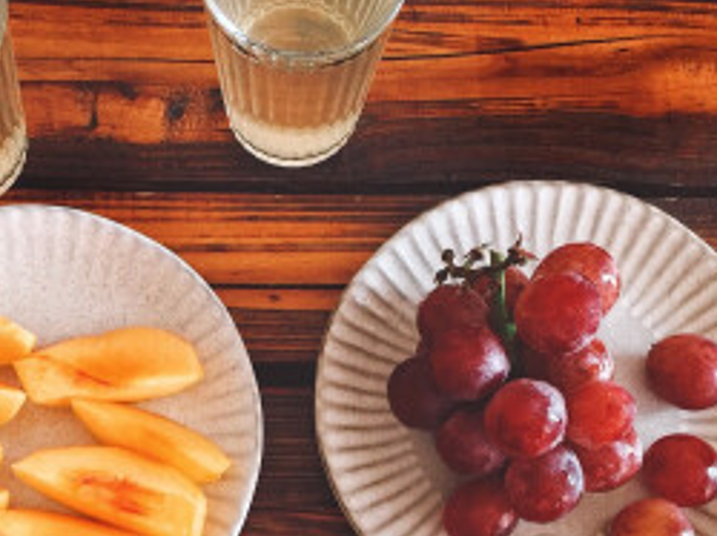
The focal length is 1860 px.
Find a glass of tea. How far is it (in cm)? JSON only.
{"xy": [299, 1], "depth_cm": 83.1}
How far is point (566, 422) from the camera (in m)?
0.771
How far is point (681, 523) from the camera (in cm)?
79.5
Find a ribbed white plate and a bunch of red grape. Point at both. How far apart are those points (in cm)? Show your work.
Ribbed white plate: pixel (47, 302), depth ≈ 82.6 cm
Bunch of red grape: pixel (552, 402), depth ≈ 75.7 cm
Gap in the image plane ≈ 21.8 cm
Depth gap = 82.6 - 75.7 = 6.9 cm
Total distance = √(gap in the image plane² + depth gap²) = √(21.8² + 6.9²) = 22.9 cm
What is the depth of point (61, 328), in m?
0.826
